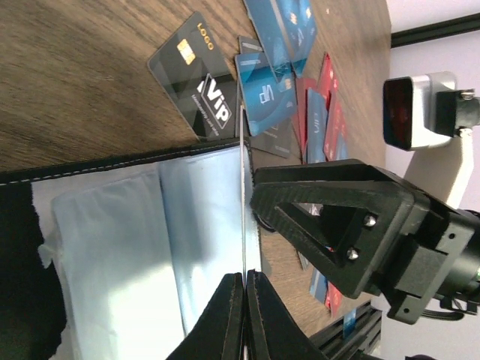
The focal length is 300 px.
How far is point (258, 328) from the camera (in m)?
0.061
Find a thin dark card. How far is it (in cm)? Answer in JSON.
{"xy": [189, 67], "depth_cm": 15.5}
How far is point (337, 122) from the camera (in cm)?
37.1
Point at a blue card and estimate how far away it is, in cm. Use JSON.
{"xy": [271, 100], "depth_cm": 22.6}
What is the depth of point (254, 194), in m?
0.169
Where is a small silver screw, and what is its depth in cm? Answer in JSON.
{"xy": [352, 254], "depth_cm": 15.7}
